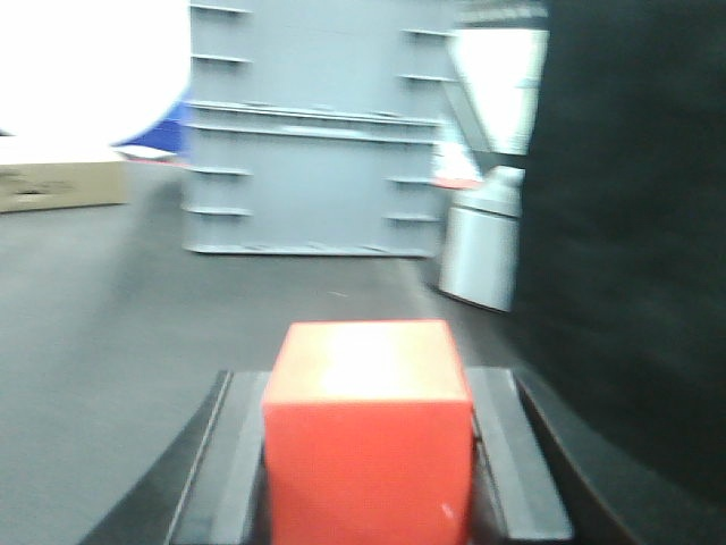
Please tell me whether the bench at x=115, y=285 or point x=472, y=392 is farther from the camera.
the bench at x=115, y=285
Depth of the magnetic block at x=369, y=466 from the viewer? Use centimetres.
about 8.7 cm
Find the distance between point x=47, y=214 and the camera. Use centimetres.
about 107.1 cm
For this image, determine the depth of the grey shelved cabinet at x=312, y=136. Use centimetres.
about 87.5 cm
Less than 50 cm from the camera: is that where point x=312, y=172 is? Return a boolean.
false
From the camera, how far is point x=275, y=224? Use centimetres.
about 91.6 cm
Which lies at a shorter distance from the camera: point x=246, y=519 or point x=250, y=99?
point x=246, y=519
